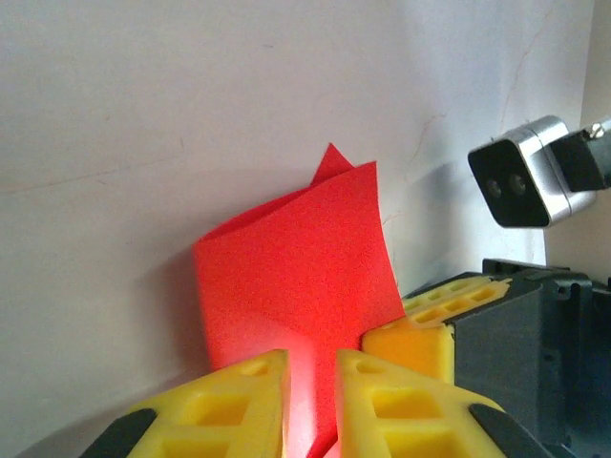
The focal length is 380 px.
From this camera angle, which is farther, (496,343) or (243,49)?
(496,343)

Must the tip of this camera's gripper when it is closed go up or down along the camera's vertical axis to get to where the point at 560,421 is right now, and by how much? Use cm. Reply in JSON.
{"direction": "down", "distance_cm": 3.8}

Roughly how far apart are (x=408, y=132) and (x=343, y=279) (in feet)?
0.242

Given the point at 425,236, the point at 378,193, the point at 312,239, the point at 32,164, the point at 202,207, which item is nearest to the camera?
the point at 32,164

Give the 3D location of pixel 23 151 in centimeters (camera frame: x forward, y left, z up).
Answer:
(6.8, 5.2, 1.4)

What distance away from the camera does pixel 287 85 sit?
0.112m

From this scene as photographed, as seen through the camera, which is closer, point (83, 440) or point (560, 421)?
point (83, 440)

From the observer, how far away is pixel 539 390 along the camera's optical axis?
137mm

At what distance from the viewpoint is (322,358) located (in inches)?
5.41

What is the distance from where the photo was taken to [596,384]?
134 mm

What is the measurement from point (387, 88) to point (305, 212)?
0.217 feet

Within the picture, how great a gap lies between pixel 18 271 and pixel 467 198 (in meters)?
0.220

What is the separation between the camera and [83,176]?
7.6cm

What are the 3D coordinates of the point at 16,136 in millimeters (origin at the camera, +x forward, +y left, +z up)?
(67, 52, 17)

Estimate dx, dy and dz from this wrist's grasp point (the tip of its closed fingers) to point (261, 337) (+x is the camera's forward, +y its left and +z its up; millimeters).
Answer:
(22, 15, 1)

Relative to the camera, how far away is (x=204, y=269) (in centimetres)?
9.9

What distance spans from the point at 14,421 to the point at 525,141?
7.00 inches

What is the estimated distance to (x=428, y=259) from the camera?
0.199 meters

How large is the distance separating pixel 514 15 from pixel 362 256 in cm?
21.0

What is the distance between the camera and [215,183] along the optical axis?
99 millimetres

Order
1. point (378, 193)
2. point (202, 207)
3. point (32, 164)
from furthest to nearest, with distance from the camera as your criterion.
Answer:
point (378, 193)
point (202, 207)
point (32, 164)

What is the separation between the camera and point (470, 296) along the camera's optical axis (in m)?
0.153

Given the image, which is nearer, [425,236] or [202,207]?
[202,207]

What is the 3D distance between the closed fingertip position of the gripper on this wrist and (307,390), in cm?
4.6

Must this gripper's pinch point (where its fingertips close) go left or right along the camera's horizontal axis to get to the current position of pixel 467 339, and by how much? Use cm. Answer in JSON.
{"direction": "right", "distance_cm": 5.5}

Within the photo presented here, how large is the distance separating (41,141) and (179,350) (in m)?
0.058

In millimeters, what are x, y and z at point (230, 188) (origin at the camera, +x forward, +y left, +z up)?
(102, 21, 11)
